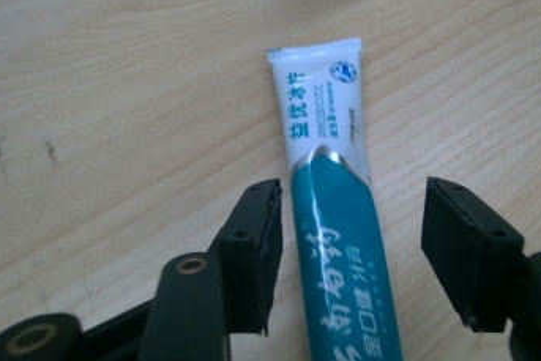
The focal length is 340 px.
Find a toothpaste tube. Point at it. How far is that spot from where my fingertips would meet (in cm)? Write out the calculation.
Where the fingertips would meet: at (348, 205), depth ≈ 11.2 cm
Toothpaste tube: at (347, 300), depth ≈ 11.5 cm
Ahead = object depth - fingertip depth = 11.5 - 11.2 = 0.3 cm
Right of the fingertips ≈ 0.0 cm
Down from the fingertips ≈ 3.2 cm
Straight-line distance = sqrt(ahead^2 + right^2 + down^2) = sqrt(0.3^2 + 0.0^2 + 3.2^2) = 3.2 cm
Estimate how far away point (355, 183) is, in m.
0.14
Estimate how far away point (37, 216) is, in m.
0.15
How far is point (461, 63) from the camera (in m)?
0.18
